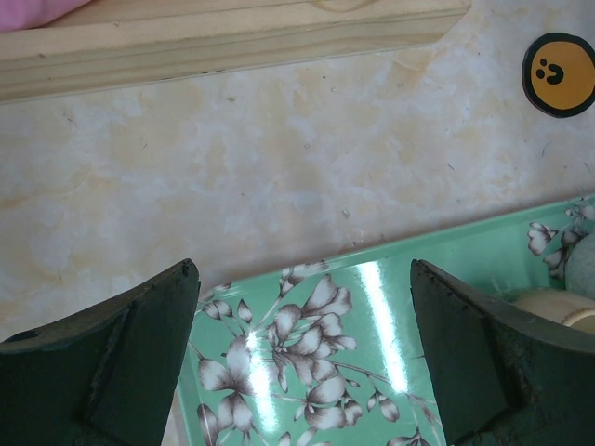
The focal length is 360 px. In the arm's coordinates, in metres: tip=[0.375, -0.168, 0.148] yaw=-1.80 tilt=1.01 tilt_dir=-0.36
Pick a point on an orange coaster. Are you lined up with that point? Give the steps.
Orange coaster: at (559, 65)
Spot straight below the gripper: (274, 270)
Error right in the image: about 0.272 m
Error up in the image: about 0.194 m
Image right, in the arm's axes = (cos(yaw), sin(yaw)) = (cos(-1.80), sin(-1.80)) = (-0.227, -0.974)
Image up, in the arm's axes = (-sin(yaw), cos(yaw)) = (0.974, -0.227)
Move = error right * image right + error up * image up = 0.272 * (-0.227, -0.974) + 0.194 * (0.974, -0.227) = (0.127, -0.309) m
Goal = tip + move = (0.375, -0.168) + (0.127, -0.309) = (0.502, -0.477) m
Distance to move = sqrt(0.127^2 + (-0.309)^2) = 0.334 m
Lined up (within 0.02 m)? 0.334 >= 0.02, so no
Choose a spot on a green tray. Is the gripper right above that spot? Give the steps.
Green tray: at (304, 353)
Spot straight below the gripper: (274, 270)
Error right in the image: about 0.024 m
Error up in the image: about -0.063 m
Image right, in the arm's axes = (cos(yaw), sin(yaw)) = (cos(-1.80), sin(-1.80)) = (-0.227, -0.974)
Image up, in the arm's axes = (-sin(yaw), cos(yaw)) = (0.974, -0.227)
Move = error right * image right + error up * image up = 0.024 * (-0.227, -0.974) + (-0.063) * (0.974, -0.227) = (-0.067, -0.009) m
Goal = tip + move = (0.375, -0.168) + (-0.067, -0.009) = (0.308, -0.177) m
Distance to move = sqrt((-0.067)^2 + (-0.009)^2) = 0.068 m
Lined up (within 0.02 m)? 0.068 >= 0.02, so no
